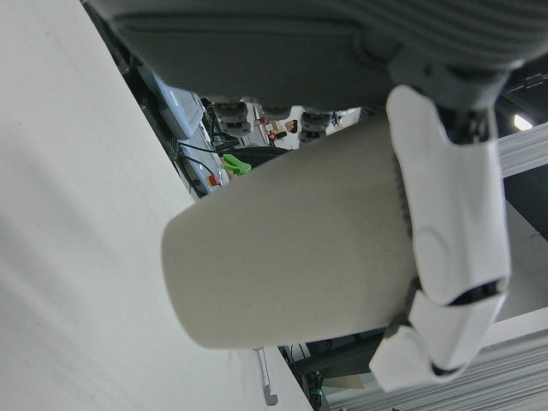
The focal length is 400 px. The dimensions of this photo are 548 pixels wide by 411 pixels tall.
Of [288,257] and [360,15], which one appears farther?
[288,257]

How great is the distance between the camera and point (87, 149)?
38.4 cm

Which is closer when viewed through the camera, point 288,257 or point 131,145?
point 288,257

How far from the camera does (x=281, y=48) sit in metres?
0.078

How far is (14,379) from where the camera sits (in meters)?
0.224

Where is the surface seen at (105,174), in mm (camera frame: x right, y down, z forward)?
(-172, -30, 401)

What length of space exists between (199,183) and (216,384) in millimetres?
527

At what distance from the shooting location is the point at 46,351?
254mm

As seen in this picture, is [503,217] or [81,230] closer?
[503,217]

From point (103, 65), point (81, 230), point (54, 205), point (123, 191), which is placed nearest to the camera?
point (54, 205)

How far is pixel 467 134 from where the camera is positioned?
0.071 metres

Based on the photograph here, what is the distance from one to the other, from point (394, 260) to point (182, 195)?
0.537 m

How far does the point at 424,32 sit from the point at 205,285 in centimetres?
9.4

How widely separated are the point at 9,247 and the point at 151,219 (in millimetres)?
219

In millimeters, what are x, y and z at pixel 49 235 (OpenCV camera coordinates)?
(-167, 23, 292)

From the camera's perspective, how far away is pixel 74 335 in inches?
11.16

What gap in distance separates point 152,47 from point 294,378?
3.337ft

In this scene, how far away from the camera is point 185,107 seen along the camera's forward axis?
72.9cm

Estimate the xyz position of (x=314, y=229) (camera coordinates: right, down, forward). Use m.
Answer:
(0.011, 0.007, 0.108)

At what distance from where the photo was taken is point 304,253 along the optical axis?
0.361ft

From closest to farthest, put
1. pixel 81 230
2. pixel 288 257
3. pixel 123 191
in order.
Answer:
pixel 288 257 < pixel 81 230 < pixel 123 191

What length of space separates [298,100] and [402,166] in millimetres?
29

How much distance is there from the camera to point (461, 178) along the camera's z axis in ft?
0.235
